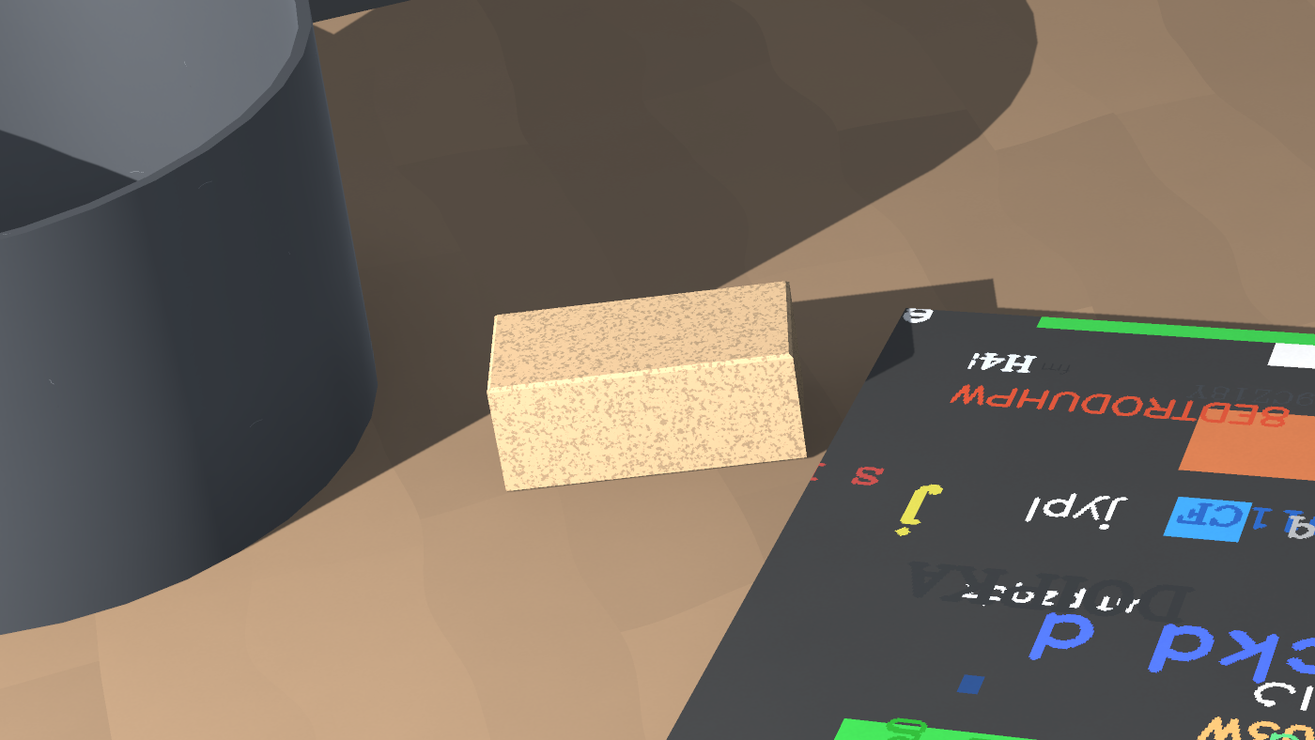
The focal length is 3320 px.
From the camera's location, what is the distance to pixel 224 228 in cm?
70.7

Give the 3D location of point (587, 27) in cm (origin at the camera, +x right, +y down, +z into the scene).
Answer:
(-2.0, -9.8, 94.7)

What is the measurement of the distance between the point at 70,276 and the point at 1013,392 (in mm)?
205

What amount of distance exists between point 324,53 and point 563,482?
0.256m

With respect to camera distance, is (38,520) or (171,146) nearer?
(38,520)

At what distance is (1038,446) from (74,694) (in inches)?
8.31

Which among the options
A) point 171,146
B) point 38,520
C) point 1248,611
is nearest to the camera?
point 1248,611

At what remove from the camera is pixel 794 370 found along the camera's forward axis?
726 mm

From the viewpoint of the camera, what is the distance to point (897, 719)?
635 mm

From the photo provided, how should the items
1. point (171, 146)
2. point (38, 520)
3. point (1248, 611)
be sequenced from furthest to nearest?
point (171, 146)
point (38, 520)
point (1248, 611)

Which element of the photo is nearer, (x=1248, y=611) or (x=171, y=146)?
(x=1248, y=611)

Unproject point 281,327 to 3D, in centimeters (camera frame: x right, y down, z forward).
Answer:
(-8.3, -0.9, 73.1)

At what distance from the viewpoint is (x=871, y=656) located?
65.3cm

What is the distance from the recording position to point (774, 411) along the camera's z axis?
0.732m

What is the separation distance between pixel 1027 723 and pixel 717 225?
0.783 ft

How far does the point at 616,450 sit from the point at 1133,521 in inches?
4.80

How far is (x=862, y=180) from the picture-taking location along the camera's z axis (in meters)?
0.846

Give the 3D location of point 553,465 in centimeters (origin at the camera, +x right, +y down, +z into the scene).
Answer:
(-2.3, 2.1, 74.0)

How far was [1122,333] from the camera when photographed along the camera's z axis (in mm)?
743

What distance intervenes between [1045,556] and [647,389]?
0.104 meters

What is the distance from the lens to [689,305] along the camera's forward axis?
2.457 ft

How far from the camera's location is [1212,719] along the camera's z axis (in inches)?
24.47

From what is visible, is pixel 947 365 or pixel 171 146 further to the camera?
pixel 171 146
